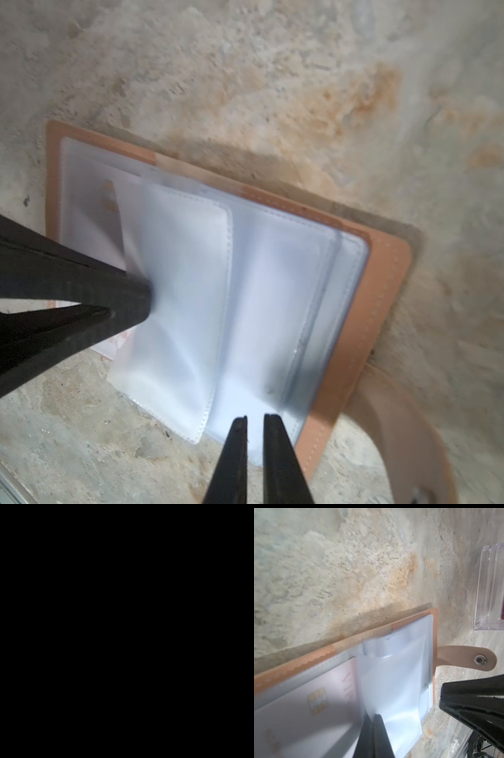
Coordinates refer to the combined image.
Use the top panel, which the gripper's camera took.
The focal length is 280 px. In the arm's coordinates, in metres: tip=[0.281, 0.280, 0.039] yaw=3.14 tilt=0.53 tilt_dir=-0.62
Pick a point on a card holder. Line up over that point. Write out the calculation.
Card holder: at (385, 270)
Spot straight below the gripper: (273, 400)
Error right in the picture ≈ 0.037 m
Error up in the picture ≈ 0.051 m
Picture right, in the arm's axes = (cos(yaw), sin(yaw)) = (cos(3.14), sin(3.14)) = (-1.000, 0.002)
Picture up, in the arm's axes = (-sin(yaw), cos(yaw)) = (-0.002, -1.000)
Move = error right * picture right + error up * picture up = 0.037 * (-1.000, 0.002) + 0.051 * (-0.002, -1.000) = (-0.037, -0.051) m
Goal = tip + move = (0.281, 0.280) + (-0.037, -0.051) = (0.244, 0.229) m
Length of the move = sqrt((-0.037)^2 + (-0.051)^2) = 0.063 m
Already lined up (within 0.02 m)? 0.063 >= 0.02, so no
